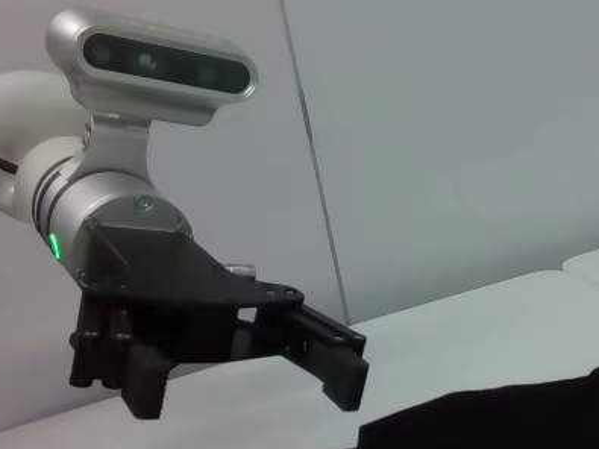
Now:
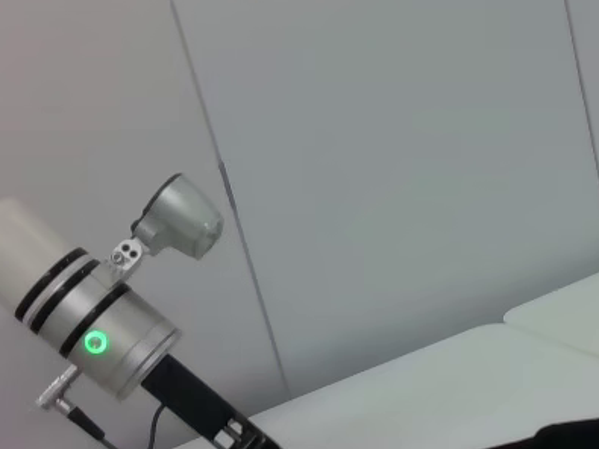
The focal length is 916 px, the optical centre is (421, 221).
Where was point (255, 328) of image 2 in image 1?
[321, 253]
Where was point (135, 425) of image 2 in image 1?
hidden
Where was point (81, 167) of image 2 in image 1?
hidden
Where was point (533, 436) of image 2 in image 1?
[587, 374]
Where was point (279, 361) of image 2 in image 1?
[341, 287]
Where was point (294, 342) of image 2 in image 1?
[357, 270]
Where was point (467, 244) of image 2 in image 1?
[533, 191]
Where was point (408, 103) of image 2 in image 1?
[487, 46]
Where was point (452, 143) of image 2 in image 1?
[527, 88]
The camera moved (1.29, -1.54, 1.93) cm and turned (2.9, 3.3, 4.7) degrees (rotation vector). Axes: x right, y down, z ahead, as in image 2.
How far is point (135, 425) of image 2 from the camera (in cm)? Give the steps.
In image 1: hidden, so can't triangulate
Depth by eye ≈ 86.0 cm
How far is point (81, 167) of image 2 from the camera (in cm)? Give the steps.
In image 1: hidden, so can't triangulate
Depth by eye ≈ 81.9 cm
